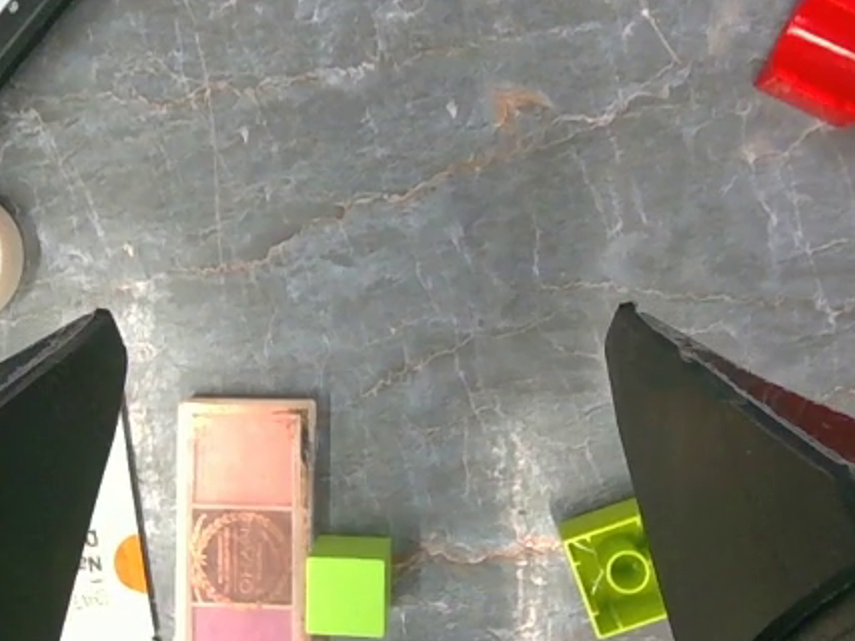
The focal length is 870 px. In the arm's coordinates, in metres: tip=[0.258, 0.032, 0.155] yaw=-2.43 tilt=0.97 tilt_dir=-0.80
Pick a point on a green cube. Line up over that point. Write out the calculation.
Green cube: at (347, 585)
Going straight down, the gripper lands at: (407, 316)
Offset right in the picture ≈ -0.018 m
Offset up in the picture ≈ -0.084 m
Picture right, in the arm's axes = (cos(yaw), sin(yaw)) = (cos(-2.43), sin(-2.43)) = (-0.757, -0.653)
Picture up, in the arm's axes = (-sin(yaw), cos(yaw)) = (0.653, -0.757)
Move = offset right · picture right + offset up · picture up = -0.018 · (-0.757, -0.653) + (-0.084) · (0.653, -0.757) = (-0.041, 0.075) m
Target = tip + move = (0.258, 0.032) + (-0.041, 0.075) = (0.217, 0.107) m
Distance to move = √((-0.041)² + 0.075²) = 0.085 m
Lined up to begin with (within 0.02 m)? 0.085 ≥ 0.02, so no
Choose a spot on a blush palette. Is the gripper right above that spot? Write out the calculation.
Blush palette: at (245, 575)
Going straight down, the gripper lands at: (407, 316)
Offset right in the picture ≈ -0.055 m
Offset up in the picture ≈ -0.086 m
Picture right, in the arm's axes = (cos(yaw), sin(yaw)) = (cos(-2.43), sin(-2.43)) = (-0.757, -0.653)
Picture up, in the arm's axes = (-sin(yaw), cos(yaw)) = (0.653, -0.757)
Move = offset right · picture right + offset up · picture up = -0.055 · (-0.757, -0.653) + (-0.086) · (0.653, -0.757) = (-0.015, 0.101) m
Target = tip + move = (0.258, 0.032) + (-0.015, 0.101) = (0.243, 0.133) m
Distance to move = √((-0.015)² + 0.101²) = 0.102 m
Lined up (within 0.02 m)? 0.102 ≥ 0.02, so no
